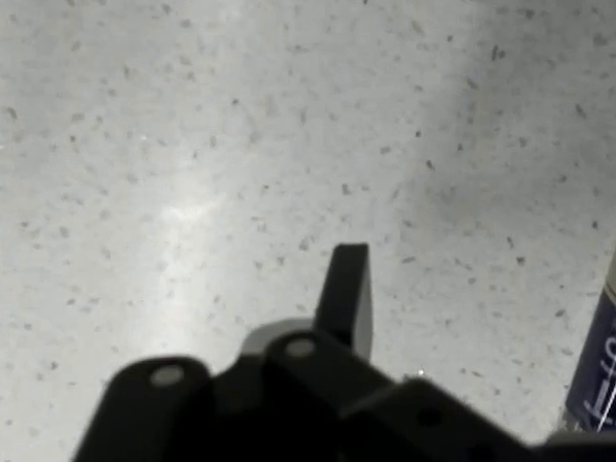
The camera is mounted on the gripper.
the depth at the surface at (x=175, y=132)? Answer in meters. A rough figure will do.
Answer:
Close to 0.20 meters.
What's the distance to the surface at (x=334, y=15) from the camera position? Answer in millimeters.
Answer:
Around 180 millimeters.
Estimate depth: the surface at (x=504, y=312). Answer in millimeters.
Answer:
Approximately 207 millimeters.
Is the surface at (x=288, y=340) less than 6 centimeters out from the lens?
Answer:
no
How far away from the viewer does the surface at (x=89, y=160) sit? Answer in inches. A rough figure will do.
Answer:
Roughly 8 inches from the viewpoint.
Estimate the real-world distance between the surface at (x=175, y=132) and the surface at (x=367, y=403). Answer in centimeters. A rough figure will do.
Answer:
Somewhere around 13 centimeters.
